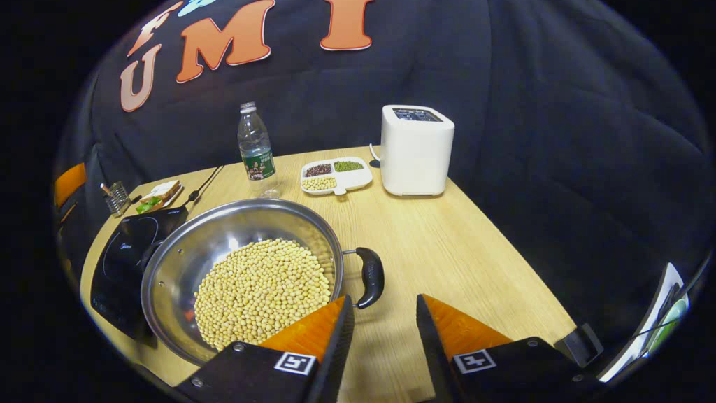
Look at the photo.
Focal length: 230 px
Operator: How far back from the lens is the point at (392, 228)? Give it in inches.
Robot: 13.3
Operator: the depth at the point at (328, 213)? Give it in inches.
Robot: 15.2
Operator: Depth-wise, the point at (289, 117) or the point at (387, 207): which comes first?
Robot: point at (387, 207)
